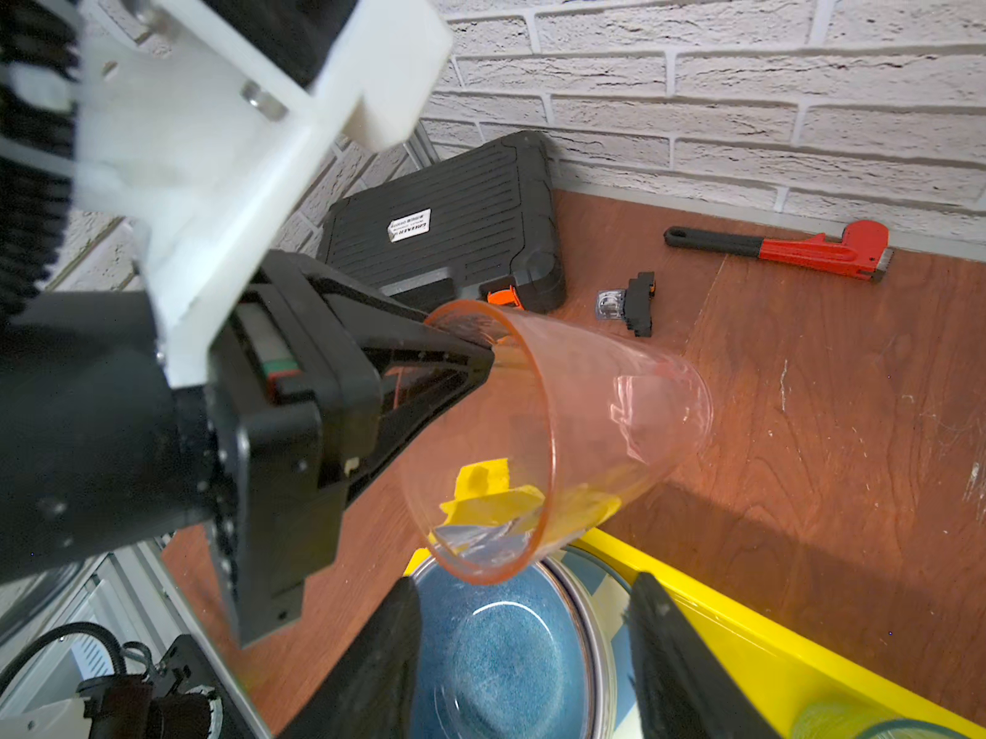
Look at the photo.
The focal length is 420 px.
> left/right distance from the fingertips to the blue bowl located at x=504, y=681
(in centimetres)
1.1 cm to the left.
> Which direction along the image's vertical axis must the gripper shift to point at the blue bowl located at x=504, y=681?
Down.
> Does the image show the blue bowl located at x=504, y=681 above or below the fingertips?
Below.
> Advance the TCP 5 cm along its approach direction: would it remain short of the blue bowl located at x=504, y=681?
Yes.
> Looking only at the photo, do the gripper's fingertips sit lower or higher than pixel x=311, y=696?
Higher.
